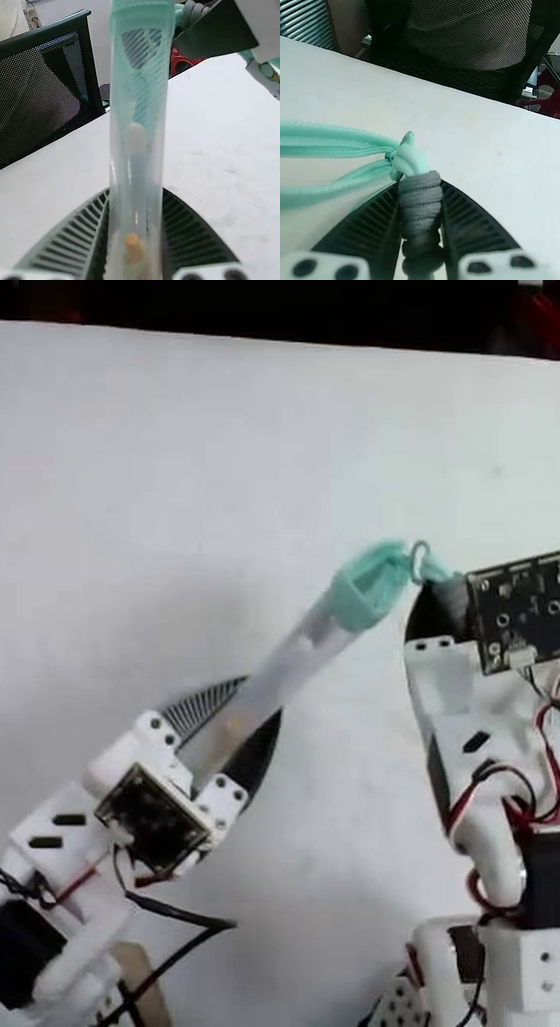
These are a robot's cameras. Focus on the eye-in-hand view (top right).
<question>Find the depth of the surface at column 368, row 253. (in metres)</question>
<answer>Approx. 0.086m.</answer>
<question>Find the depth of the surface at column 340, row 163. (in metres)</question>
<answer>Approx. 0.333m.</answer>
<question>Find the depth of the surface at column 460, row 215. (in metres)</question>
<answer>Approx. 0.106m.</answer>
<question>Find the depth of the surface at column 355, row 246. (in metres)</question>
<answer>Approx. 0.088m.</answer>
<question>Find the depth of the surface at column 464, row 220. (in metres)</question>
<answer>Approx. 0.102m.</answer>
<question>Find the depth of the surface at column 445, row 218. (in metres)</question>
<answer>Approx. 0.104m.</answer>
